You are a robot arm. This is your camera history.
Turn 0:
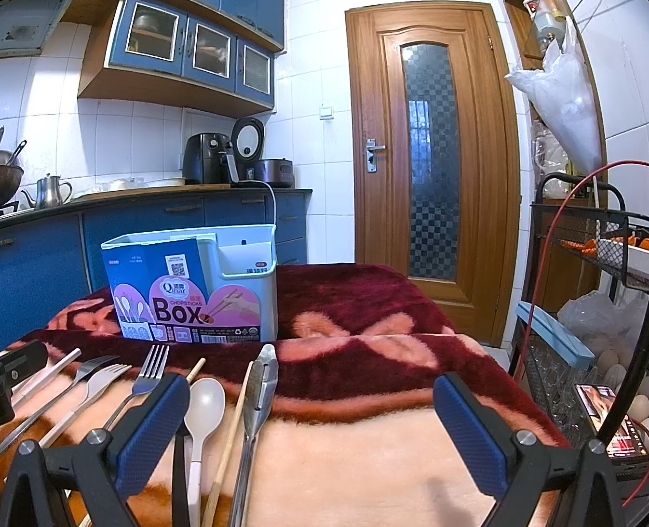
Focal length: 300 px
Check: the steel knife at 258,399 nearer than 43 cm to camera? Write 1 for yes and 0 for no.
1
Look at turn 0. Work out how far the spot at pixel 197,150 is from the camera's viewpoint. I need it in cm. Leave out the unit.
120.3
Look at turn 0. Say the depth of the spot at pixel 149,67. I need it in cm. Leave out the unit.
82.5
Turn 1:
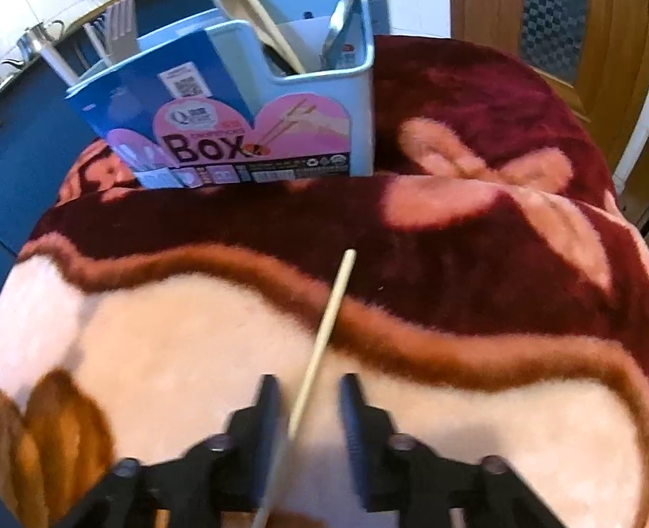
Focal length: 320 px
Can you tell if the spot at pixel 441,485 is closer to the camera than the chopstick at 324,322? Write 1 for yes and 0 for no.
1
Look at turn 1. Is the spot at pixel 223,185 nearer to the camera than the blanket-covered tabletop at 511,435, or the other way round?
blanket-covered tabletop at 511,435
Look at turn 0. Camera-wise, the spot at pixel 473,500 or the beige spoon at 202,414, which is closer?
spot at pixel 473,500
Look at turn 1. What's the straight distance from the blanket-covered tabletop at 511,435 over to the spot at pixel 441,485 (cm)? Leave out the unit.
6.4
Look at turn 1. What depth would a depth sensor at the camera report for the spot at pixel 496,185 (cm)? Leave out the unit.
16.3
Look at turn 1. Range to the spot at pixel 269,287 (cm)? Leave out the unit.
14.9
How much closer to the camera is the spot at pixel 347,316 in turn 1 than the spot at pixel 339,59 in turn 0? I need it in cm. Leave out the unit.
127.7
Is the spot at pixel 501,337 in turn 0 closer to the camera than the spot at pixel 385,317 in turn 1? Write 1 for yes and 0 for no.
0
